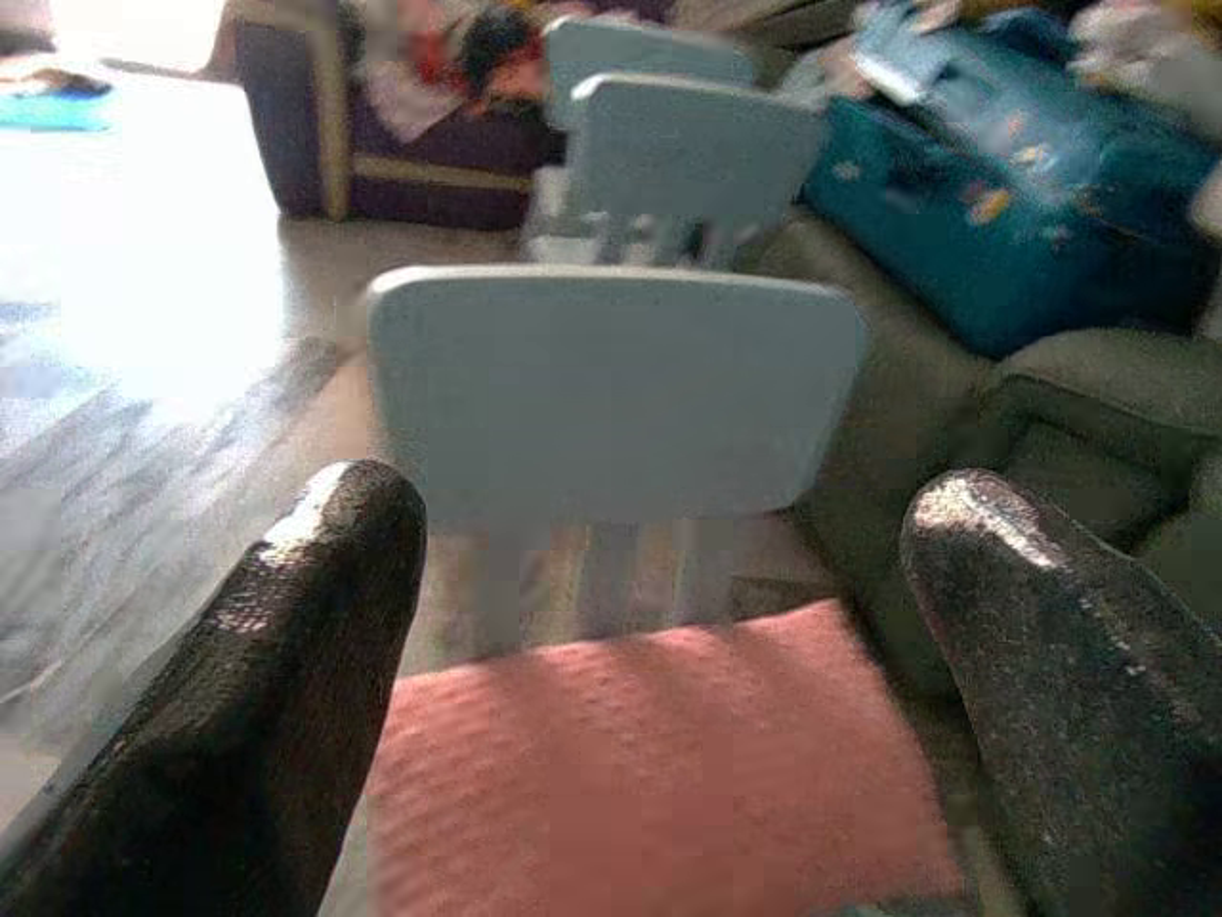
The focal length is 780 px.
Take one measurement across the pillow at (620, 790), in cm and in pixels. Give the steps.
Real size ≈ 42.5 cm
Opposite edges: (370, 833), (920, 739)
Size in the image = √((920 − 370)² + (833 − 739)²) = 558 px
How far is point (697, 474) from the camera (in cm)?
61.0
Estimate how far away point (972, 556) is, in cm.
8.8
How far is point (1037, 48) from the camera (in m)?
1.039
